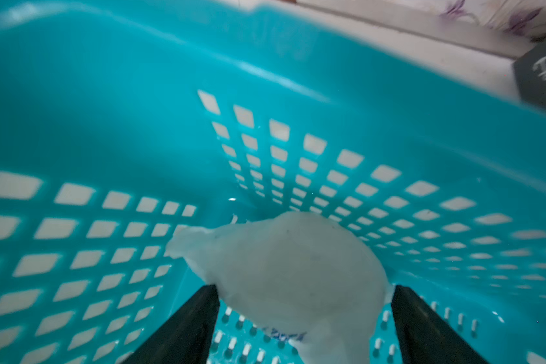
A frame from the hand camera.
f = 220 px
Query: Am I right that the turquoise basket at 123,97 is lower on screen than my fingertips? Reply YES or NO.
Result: NO.
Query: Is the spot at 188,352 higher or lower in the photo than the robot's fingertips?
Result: Lower.
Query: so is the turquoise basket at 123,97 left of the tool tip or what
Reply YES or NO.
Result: YES.
